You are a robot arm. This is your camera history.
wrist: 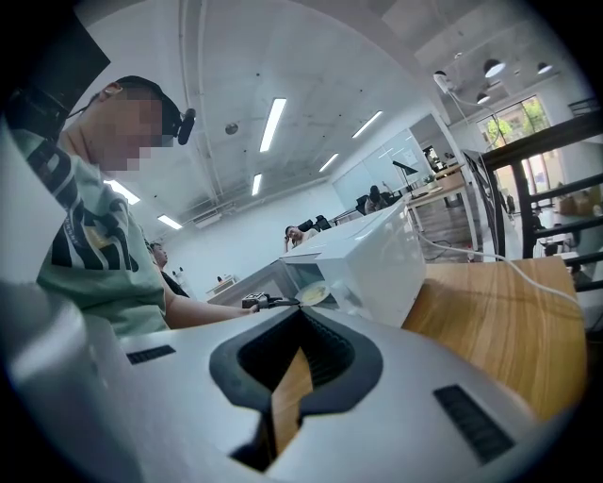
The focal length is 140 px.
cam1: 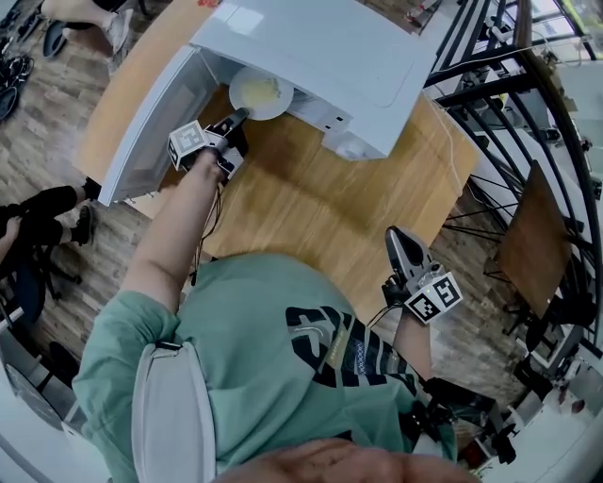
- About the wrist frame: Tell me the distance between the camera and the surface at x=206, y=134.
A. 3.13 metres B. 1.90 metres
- B
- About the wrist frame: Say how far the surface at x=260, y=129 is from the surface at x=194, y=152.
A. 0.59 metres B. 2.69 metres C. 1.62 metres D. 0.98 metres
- C
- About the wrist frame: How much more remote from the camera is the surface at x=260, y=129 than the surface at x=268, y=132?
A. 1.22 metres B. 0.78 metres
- B
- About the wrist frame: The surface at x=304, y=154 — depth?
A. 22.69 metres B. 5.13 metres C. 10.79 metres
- B
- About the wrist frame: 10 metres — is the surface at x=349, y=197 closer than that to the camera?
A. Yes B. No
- A
